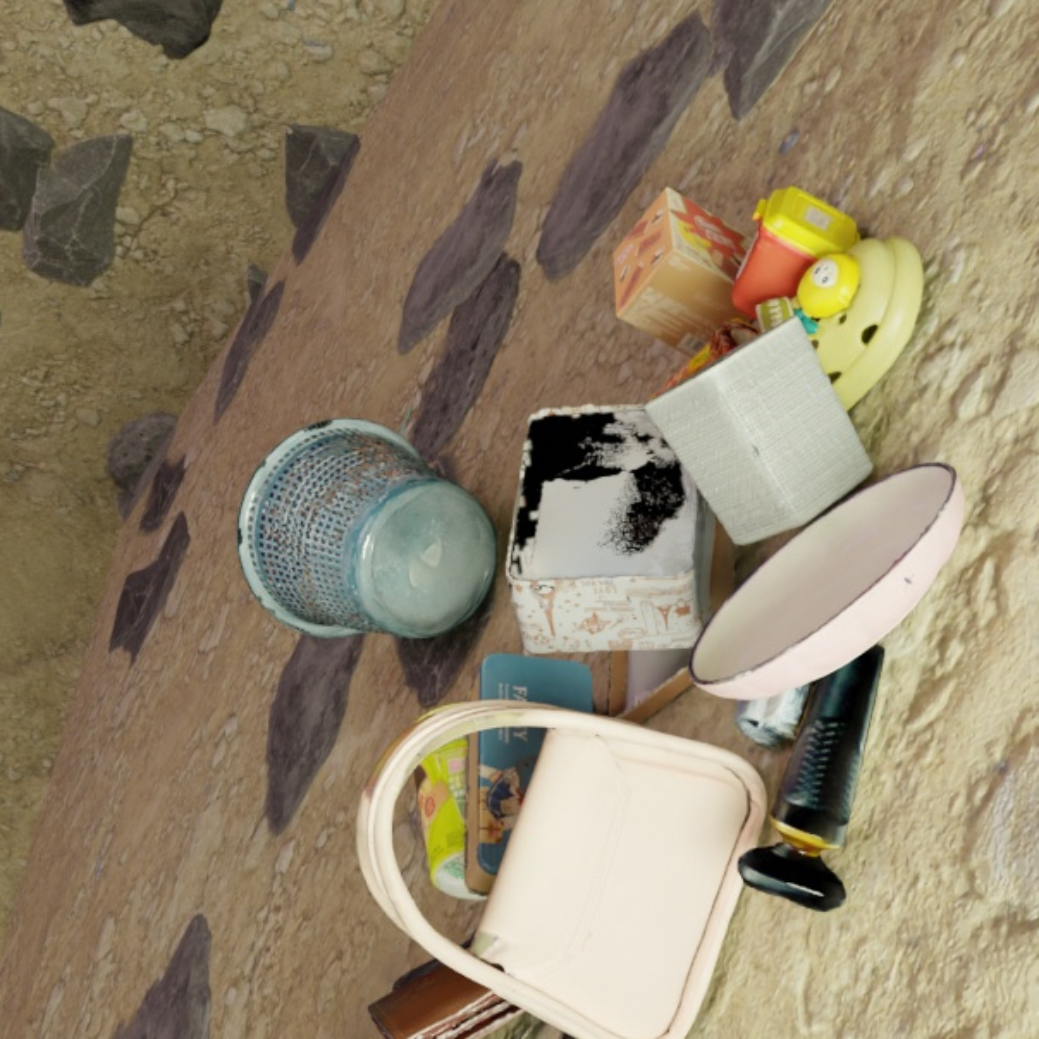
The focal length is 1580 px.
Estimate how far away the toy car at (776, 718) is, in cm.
95.7
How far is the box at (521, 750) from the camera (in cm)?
113.6
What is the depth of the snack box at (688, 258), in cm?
127.2
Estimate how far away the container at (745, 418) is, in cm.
101.5
